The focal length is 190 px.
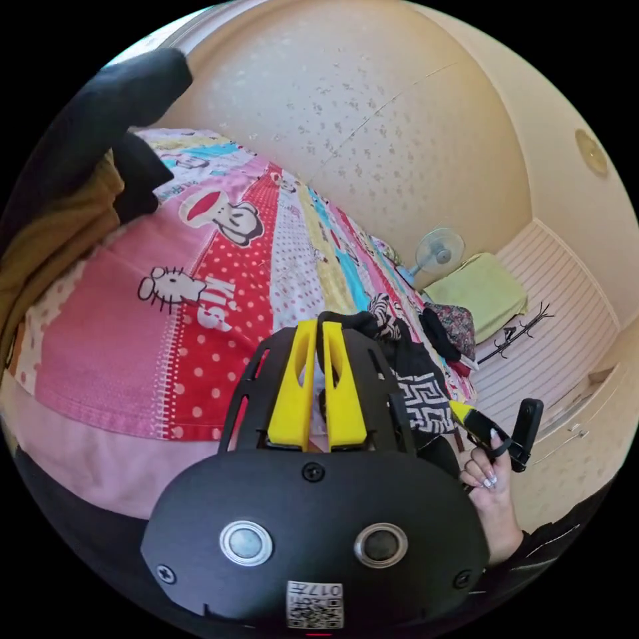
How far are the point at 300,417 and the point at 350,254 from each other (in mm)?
779

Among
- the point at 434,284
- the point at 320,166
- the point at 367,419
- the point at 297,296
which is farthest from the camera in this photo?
the point at 434,284

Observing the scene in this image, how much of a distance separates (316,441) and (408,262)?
2.277m

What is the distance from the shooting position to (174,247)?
0.655 ft

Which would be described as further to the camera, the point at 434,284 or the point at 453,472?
the point at 434,284

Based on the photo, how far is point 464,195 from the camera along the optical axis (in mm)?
1361

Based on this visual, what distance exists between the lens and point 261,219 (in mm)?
414

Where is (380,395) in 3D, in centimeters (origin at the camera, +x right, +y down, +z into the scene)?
(2.6, 3.0, 7.6)

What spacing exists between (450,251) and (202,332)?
185.1 centimetres

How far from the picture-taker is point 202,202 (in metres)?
0.299

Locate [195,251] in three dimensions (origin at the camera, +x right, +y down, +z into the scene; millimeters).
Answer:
(-180, -107, 223)

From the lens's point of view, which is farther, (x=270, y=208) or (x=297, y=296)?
(x=270, y=208)

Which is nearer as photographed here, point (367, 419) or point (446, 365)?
point (367, 419)

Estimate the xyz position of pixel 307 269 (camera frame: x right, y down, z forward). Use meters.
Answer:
(-0.030, -0.127, 0.408)

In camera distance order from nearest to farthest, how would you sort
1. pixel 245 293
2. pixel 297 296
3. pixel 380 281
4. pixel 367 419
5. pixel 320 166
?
pixel 367 419 < pixel 245 293 < pixel 297 296 < pixel 380 281 < pixel 320 166

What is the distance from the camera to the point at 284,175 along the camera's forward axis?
1004mm

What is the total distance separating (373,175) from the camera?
1264 millimetres

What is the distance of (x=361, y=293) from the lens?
558 mm

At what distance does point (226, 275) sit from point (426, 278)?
104.79 inches

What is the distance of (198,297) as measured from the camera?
18.5 cm

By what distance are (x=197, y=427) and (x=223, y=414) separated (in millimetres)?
26

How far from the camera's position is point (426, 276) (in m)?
2.274

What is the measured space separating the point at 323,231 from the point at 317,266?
328 mm
